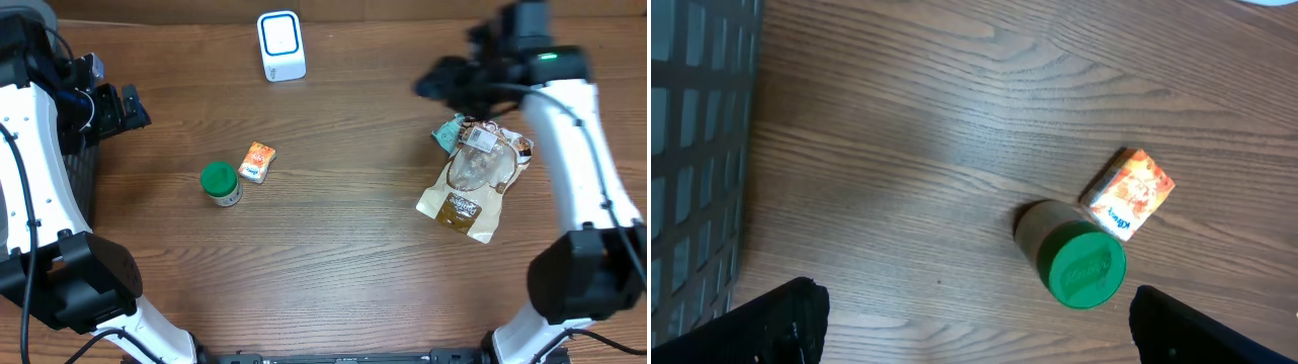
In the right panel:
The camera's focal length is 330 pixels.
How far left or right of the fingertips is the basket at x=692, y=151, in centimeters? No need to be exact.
It's 13 centimeters left.

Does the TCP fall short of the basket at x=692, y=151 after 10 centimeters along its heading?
no

